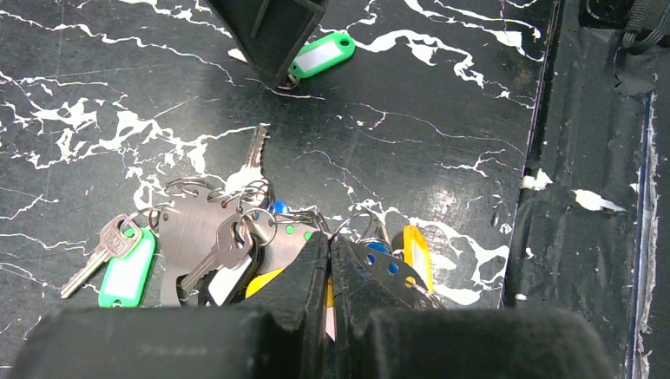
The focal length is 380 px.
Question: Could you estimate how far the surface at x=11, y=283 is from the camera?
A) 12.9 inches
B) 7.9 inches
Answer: B

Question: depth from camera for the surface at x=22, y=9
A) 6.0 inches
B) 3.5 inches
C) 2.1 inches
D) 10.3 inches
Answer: D

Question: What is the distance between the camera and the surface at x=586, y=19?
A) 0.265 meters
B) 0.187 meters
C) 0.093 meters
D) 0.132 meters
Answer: A

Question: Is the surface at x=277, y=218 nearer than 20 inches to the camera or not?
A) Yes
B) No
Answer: A

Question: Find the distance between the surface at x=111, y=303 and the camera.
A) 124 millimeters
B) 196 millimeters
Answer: B

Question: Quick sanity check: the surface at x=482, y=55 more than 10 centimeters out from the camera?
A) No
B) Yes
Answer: B

